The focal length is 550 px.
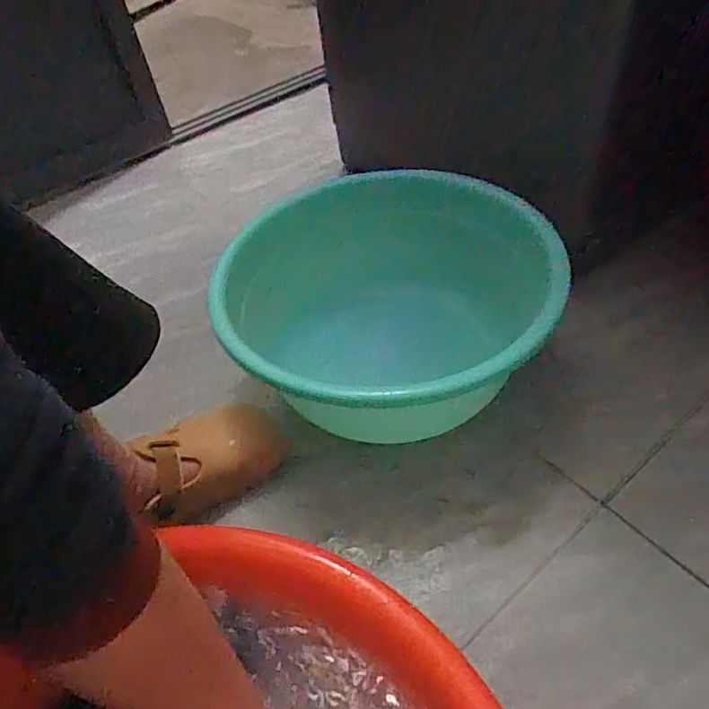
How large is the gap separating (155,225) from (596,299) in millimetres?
680

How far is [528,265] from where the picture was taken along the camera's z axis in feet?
2.110

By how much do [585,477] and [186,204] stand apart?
754 millimetres

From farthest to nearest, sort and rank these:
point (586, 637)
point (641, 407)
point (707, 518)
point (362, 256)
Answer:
point (362, 256) → point (641, 407) → point (707, 518) → point (586, 637)

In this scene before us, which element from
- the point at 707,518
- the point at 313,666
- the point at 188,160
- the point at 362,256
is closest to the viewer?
the point at 313,666

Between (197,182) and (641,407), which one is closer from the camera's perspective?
(641,407)

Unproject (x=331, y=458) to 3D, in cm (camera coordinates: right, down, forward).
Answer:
(-2.4, 11.0, 58.1)

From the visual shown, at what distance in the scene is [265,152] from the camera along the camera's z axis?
39.36 inches

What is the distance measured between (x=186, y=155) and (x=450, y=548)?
0.866 metres

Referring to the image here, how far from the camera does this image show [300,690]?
35.6 cm

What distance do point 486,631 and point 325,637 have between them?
17.0 centimetres

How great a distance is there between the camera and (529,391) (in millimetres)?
625

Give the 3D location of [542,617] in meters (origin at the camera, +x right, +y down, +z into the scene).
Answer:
(0.163, 0.227, 0.475)

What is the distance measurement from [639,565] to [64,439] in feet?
1.582

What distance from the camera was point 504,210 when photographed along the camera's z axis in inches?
24.51

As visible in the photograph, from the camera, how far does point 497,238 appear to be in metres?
0.643

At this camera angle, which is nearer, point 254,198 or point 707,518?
point 707,518

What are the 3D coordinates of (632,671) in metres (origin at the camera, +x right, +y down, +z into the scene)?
(0.222, 0.254, 0.438)

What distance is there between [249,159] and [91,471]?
0.863 metres

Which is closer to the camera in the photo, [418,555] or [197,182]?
[418,555]

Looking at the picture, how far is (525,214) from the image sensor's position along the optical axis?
0.616 metres

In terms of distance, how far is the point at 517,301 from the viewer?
26.02 inches

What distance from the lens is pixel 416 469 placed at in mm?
573
